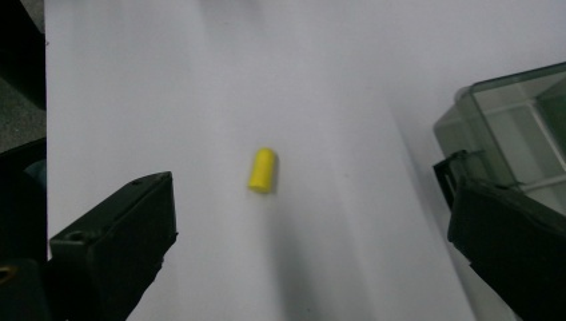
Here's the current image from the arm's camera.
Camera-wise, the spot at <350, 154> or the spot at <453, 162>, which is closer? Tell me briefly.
The nearer one is the spot at <453, 162>.
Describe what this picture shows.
Two black gripper jaws are open above a white surface with a small yellow cylindrical object on it and a transparent container at the right.
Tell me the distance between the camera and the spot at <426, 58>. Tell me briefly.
About 187 mm from the camera.
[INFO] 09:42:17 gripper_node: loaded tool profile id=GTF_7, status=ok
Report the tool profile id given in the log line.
The tool profile id is GTF_7.
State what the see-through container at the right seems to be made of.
Clear plastic
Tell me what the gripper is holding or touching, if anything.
The gripper doesn't appear to be holding anything; its jaws are open.
